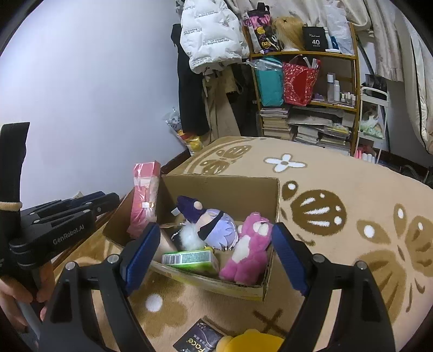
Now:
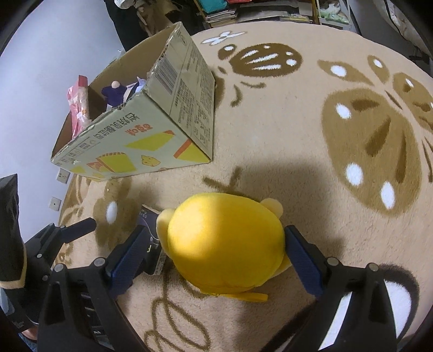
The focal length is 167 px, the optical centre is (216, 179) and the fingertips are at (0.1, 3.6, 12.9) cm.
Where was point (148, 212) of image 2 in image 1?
[207, 327]
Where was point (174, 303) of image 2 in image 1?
out of view
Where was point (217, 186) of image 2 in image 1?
[262, 318]
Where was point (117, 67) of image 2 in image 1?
[200, 182]
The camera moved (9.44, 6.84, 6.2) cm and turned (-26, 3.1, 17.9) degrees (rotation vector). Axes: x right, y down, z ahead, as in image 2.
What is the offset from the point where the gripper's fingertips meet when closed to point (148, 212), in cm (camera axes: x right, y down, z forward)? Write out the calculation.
In image 1: (207, 327)
Lens distortion: too large to triangulate
Depth ≈ 16.0 cm
Right of the camera ≈ -7.0 cm
Down from the camera ≈ 3.4 cm
Offset = (right, down, depth) − fingertips = (-7.0, 3.4, 16.0) − (0.1, 3.6, 12.9) = (-7.1, -0.2, 3.1) cm
Between the fingers? no
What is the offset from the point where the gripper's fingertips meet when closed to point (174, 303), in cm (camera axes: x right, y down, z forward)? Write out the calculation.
In image 1: out of view, so can't triangulate
Depth ≈ 13.8 cm
Right of the camera ≈ -4.4 cm
Down from the camera ≈ 13.2 cm
Offset = (right, down, depth) − fingertips = (-4.4, 13.2, 13.8) − (0.1, 3.6, 12.9) = (-4.5, 9.6, 0.9) cm
Between the fingers? no
